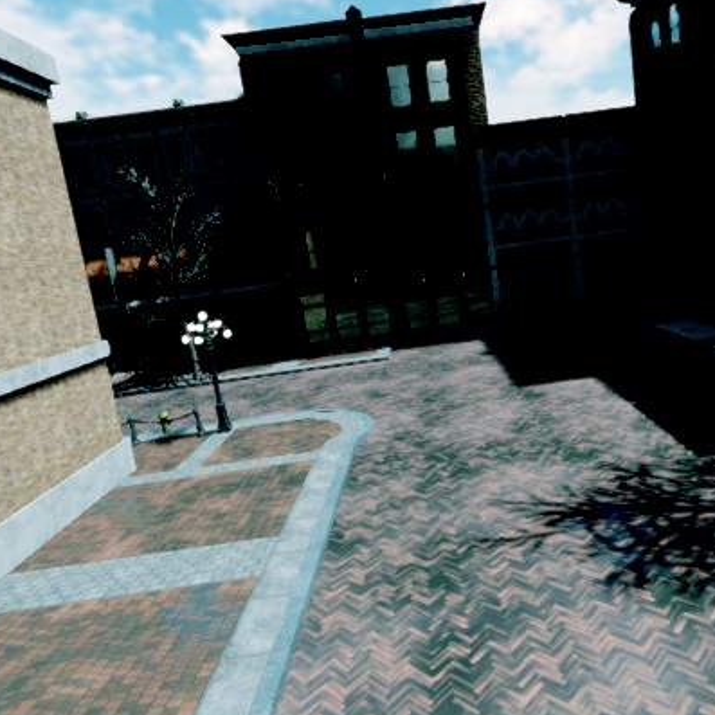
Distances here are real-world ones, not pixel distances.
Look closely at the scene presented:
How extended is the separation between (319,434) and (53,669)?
8992 mm

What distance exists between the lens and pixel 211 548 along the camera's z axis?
1107 centimetres

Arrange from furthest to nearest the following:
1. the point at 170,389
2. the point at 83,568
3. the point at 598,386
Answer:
the point at 170,389 > the point at 598,386 > the point at 83,568

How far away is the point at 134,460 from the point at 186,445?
1685 mm

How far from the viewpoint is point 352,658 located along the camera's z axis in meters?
7.61

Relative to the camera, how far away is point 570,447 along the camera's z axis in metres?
12.7

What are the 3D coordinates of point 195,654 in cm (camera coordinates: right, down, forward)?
(-204, 390, 822)

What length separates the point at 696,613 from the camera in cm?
691

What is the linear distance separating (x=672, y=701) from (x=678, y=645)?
86 centimetres

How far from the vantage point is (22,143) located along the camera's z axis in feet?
45.0

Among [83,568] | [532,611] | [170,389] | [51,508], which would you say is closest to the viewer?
[532,611]

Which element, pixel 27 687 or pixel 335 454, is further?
pixel 335 454

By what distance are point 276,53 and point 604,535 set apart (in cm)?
2543

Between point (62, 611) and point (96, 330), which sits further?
point (96, 330)

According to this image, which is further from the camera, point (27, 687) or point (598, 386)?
point (598, 386)

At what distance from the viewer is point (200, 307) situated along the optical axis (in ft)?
110

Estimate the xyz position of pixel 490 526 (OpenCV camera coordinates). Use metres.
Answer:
(2.41, 2.96, 10.04)

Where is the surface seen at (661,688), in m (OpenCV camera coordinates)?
(3.31, 3.57, 5.99)

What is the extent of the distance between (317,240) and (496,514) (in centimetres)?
2016

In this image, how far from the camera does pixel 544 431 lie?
1398 centimetres

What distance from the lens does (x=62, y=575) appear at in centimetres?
1122

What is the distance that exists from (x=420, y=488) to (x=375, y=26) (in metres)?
22.2

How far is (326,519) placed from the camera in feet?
36.9
